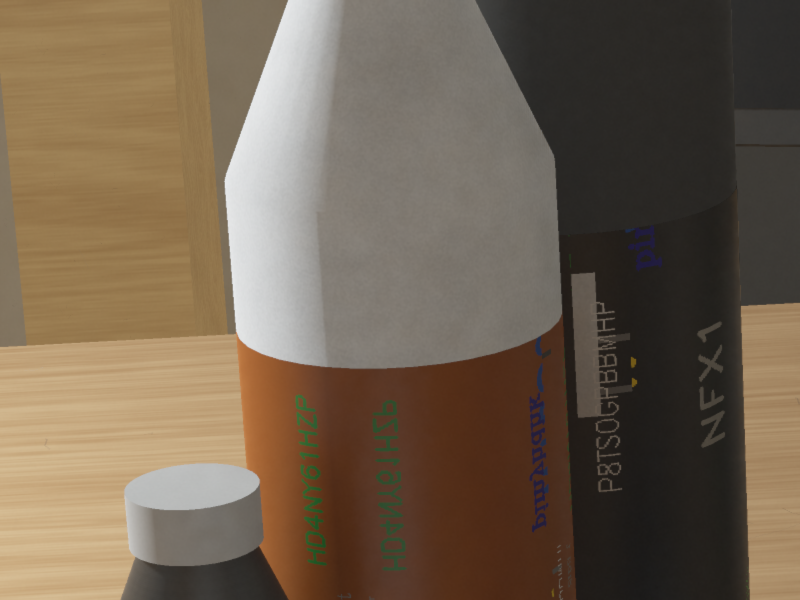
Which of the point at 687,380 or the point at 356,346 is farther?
the point at 687,380

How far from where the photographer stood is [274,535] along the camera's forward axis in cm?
74.2

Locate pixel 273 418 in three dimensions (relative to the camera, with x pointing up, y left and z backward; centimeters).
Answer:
(-2.7, 2.9, -73.2)

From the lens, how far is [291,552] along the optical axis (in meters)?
0.738

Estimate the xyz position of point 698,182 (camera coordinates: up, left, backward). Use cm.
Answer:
(2.9, -7.4, -80.2)

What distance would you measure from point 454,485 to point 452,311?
4.1cm

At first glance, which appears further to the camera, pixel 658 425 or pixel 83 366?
pixel 83 366

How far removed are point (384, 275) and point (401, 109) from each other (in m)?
0.037

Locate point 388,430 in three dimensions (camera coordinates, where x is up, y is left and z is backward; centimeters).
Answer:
(-2.9, 0.3, -71.8)

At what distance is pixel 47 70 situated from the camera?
276.1cm

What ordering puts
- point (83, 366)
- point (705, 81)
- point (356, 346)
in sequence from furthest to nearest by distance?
1. point (83, 366)
2. point (705, 81)
3. point (356, 346)

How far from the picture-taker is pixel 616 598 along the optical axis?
0.819 metres

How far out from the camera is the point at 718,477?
827mm

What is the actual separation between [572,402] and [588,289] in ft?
0.097

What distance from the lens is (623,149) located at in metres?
0.788

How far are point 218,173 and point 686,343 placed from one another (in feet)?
9.714

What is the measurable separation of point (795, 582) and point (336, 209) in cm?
32.2

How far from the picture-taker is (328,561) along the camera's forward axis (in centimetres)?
73.2

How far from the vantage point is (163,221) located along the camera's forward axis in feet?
9.180

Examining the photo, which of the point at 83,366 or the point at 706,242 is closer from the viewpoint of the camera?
the point at 706,242

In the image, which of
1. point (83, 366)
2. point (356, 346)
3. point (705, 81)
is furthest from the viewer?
point (83, 366)

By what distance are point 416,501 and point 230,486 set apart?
0.043 meters

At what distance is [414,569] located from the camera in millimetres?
727
